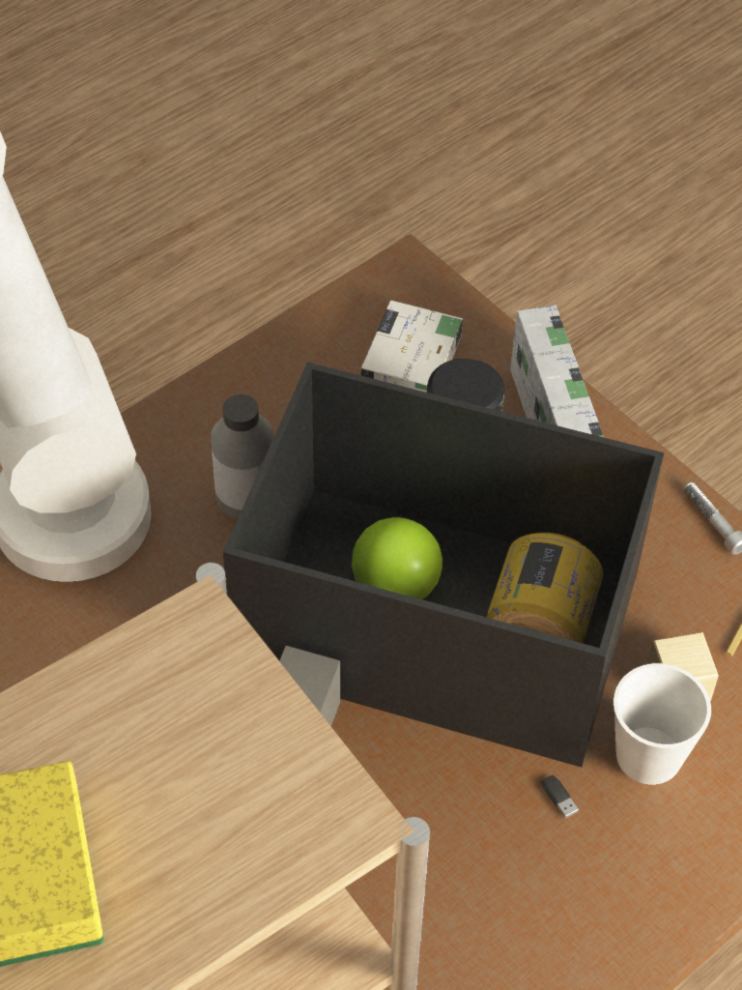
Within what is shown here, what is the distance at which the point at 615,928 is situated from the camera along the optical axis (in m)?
1.467

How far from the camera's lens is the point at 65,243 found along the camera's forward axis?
3.061m

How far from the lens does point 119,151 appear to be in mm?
3187

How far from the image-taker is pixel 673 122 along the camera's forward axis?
3248 millimetres

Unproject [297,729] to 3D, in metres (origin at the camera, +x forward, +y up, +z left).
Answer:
(1.113, -0.136, 0.043)

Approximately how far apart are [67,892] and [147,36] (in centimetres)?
256.3

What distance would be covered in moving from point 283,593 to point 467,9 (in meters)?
2.162

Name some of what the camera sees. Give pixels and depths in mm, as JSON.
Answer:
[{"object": "bottle", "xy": [238, 451], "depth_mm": 1617}, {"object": "jar", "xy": [548, 586], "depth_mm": 1551}]

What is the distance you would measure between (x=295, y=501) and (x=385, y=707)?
0.649ft

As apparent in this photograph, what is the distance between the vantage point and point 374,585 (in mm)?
1591

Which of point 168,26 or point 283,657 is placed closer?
point 283,657

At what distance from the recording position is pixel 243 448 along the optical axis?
5.302 ft

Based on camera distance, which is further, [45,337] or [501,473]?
[501,473]

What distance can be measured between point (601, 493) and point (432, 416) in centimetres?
15.4

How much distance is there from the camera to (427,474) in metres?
1.635

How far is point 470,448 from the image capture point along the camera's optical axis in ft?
5.211

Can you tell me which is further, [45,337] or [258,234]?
[258,234]

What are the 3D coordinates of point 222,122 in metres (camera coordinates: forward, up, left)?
(3.232, 0.628, 0.250)
